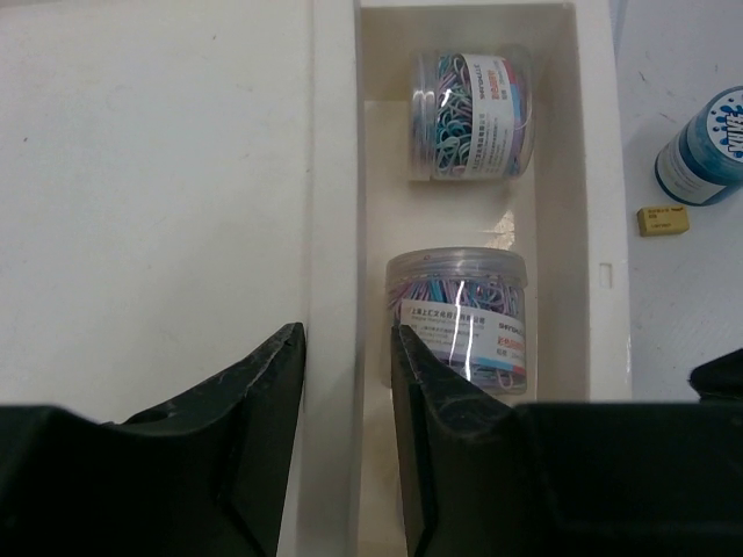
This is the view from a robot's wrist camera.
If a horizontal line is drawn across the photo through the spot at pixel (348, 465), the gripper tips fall above it.
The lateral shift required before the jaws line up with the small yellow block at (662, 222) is 245 millimeters right.
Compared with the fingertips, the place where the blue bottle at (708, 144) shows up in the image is higher.
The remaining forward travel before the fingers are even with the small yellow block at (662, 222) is 188 millimeters.
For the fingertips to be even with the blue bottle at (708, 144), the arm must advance 196 millimeters.
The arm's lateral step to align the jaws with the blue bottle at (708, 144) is 247 millimeters right.
